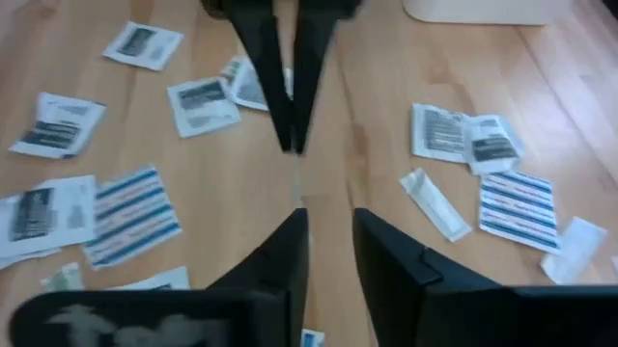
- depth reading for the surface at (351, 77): 29.5 cm
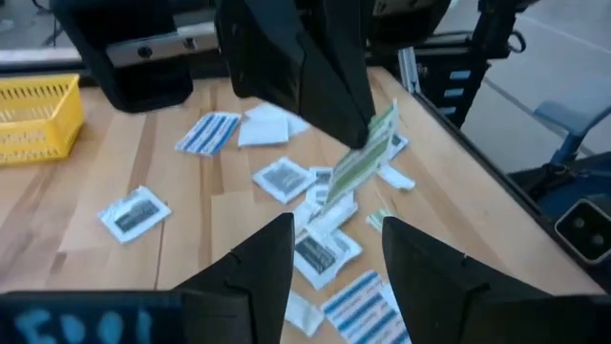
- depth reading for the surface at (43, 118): 40.5 cm
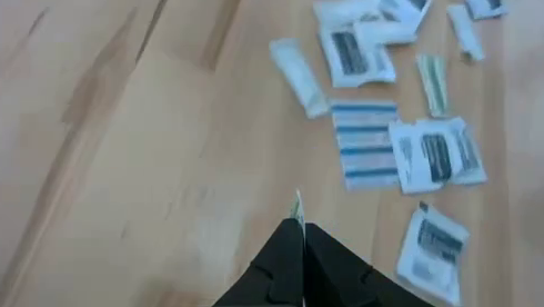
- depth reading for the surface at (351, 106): 25.9 cm
